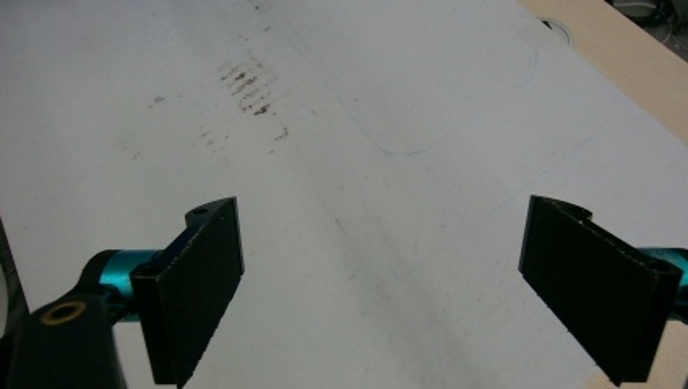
Input: camera distance: pixel (630, 320) less than pixel (325, 127)?
Output: yes
Input: Is pixel (34, 256) at less than 200 millimetres from the camera?
Output: no
Input: Would pixel (432, 55) be farther from the viewpoint than pixel (396, 239)?
Output: yes
Input: So how far away from us is pixel (143, 245) in this picture, in mm?
Output: It's about 285 millimetres away.
